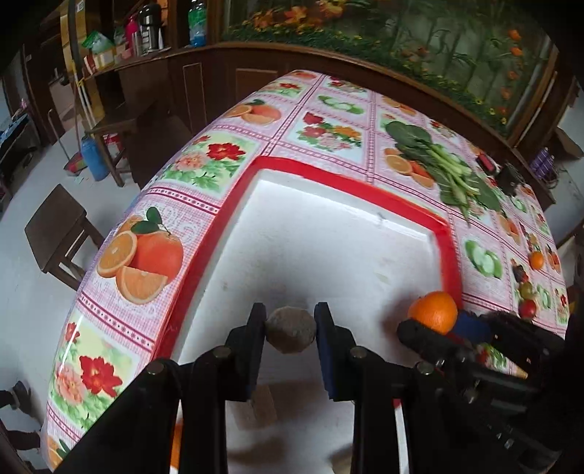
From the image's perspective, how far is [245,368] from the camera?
73 mm

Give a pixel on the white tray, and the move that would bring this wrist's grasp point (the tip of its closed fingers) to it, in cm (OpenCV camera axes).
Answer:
[329,233], offset (3.4, -5.0, 5.9)

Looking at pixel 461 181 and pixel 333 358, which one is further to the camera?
pixel 461 181

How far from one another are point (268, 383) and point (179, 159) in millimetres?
233

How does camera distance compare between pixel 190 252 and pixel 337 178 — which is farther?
pixel 337 178

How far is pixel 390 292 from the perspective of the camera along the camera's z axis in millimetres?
170

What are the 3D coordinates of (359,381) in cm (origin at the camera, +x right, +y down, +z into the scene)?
(2.4, 4.5, 6.6)

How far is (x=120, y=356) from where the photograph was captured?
114mm

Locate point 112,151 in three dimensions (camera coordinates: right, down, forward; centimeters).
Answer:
(-123.1, -69.3, 108.2)

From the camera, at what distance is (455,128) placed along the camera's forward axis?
822 mm

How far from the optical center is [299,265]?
17.1 centimetres

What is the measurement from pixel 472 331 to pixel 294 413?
133mm

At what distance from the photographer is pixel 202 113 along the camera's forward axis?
1.083 meters

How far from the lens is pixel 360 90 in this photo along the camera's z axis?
0.382 meters

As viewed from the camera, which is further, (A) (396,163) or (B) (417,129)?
(B) (417,129)

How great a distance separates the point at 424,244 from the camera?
0.201 m

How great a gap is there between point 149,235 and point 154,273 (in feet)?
0.115

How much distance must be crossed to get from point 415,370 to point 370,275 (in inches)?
4.57
